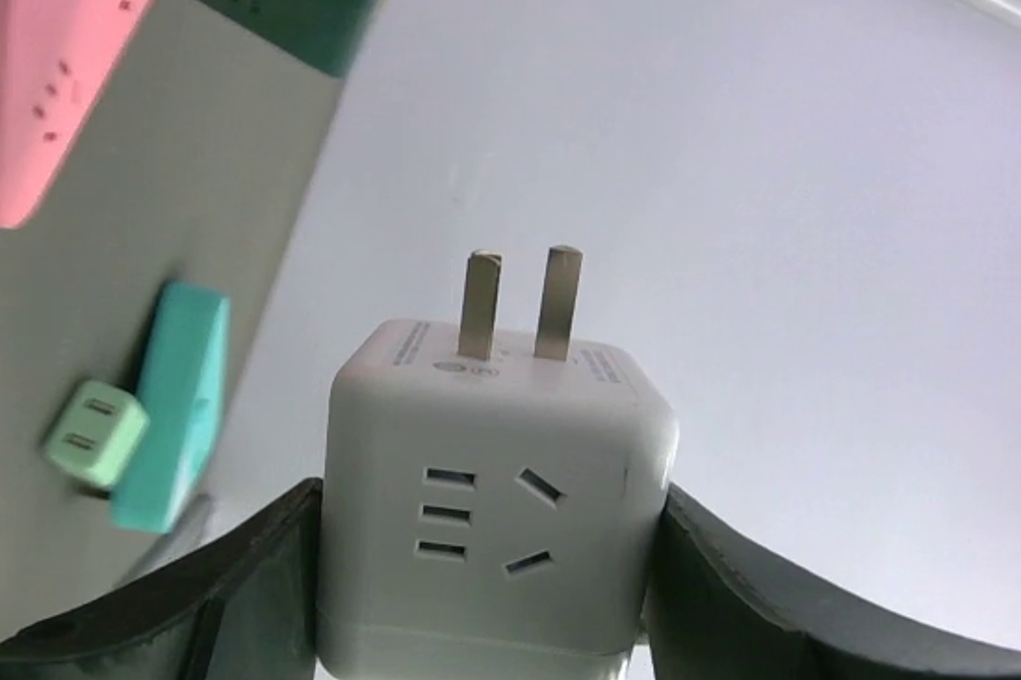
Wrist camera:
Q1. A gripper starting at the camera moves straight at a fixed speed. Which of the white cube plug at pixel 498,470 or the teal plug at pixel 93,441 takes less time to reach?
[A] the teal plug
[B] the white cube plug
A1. B

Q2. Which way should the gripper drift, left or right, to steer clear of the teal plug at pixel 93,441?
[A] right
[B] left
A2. A

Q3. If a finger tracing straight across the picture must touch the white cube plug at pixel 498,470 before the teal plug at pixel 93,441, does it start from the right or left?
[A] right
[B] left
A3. A

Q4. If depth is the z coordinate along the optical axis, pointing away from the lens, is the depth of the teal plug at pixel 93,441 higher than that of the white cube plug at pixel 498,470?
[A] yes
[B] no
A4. A

